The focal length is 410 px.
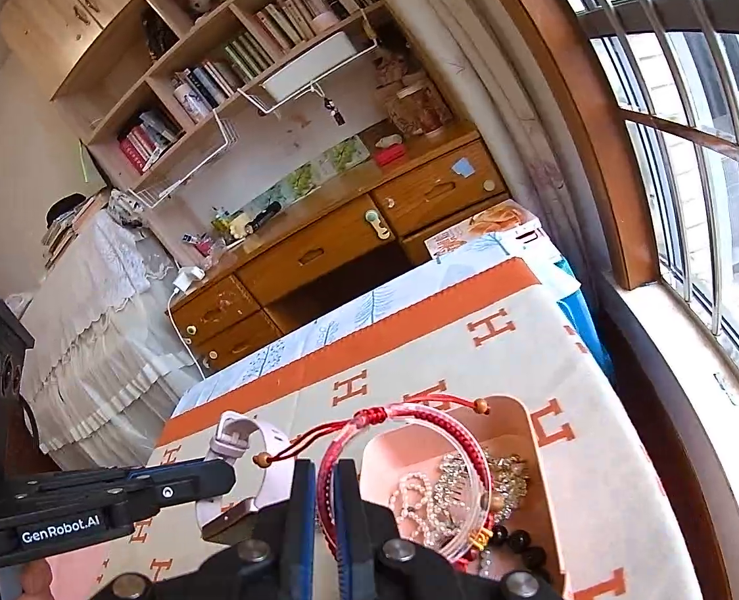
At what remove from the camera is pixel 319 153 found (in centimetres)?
154.4

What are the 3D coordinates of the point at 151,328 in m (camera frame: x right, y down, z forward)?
(-0.823, 0.089, 1.366)

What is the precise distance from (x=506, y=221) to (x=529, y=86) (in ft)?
1.158

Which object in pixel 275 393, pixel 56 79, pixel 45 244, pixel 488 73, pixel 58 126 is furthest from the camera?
pixel 45 244

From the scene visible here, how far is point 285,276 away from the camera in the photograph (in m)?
1.224

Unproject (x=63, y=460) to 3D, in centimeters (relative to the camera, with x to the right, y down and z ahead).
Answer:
(-184.1, 90.6, 176.0)

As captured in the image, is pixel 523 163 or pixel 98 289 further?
pixel 98 289

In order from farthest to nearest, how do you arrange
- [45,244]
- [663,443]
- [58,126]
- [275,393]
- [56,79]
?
1. [45,244]
2. [58,126]
3. [56,79]
4. [663,443]
5. [275,393]

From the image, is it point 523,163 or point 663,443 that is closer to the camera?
point 663,443

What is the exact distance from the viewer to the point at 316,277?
121.3 centimetres

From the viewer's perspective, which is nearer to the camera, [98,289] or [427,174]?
[427,174]

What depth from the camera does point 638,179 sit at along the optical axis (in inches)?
27.10

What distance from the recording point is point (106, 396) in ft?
4.708

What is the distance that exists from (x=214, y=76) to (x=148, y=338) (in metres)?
1.027

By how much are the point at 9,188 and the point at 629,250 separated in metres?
2.633

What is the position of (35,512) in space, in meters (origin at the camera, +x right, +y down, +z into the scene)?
(-0.114, 0.069, 0.087)

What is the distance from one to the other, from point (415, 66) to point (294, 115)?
1.678 feet

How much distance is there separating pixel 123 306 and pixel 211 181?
65.2cm

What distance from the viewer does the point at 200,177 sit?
159.8 cm

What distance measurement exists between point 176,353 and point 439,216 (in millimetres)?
1073

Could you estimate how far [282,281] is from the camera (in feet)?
4.046

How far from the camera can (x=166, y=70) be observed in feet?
3.827

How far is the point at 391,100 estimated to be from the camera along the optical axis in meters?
1.311
